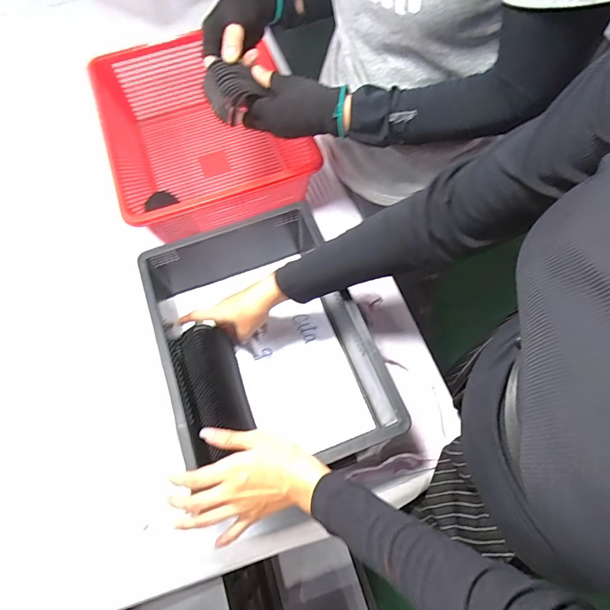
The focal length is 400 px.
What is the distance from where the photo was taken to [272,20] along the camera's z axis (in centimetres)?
52.9

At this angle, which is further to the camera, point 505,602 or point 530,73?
point 530,73

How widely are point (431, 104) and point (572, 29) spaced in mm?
134

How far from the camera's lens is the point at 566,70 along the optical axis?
1.295 ft

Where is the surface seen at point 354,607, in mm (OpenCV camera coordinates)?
(130, 801, 1055)

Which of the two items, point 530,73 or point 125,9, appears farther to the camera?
point 125,9

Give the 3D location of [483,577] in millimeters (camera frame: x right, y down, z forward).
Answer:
(126, 193, 281)

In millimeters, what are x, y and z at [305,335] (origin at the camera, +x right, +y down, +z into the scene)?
(1, 46, 604)

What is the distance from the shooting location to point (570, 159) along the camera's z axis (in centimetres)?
26.9

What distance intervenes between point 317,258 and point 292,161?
0.656 feet

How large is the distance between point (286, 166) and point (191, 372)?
1.076 ft

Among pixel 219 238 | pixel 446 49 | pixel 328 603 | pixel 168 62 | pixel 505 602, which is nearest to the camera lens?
pixel 505 602

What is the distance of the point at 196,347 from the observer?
0.570 meters

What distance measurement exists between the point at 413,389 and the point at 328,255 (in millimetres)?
248

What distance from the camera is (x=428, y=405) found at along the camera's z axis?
1.847 feet

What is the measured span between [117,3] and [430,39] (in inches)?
40.82

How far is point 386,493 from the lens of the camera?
51.1 centimetres

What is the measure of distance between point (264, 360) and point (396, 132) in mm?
357

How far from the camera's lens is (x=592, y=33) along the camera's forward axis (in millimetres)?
373

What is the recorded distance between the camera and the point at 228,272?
640 mm

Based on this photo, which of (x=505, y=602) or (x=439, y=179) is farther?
(x=439, y=179)

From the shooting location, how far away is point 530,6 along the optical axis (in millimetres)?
345

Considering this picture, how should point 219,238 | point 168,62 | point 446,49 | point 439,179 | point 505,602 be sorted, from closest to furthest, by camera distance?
point 505,602 → point 439,179 → point 446,49 → point 219,238 → point 168,62
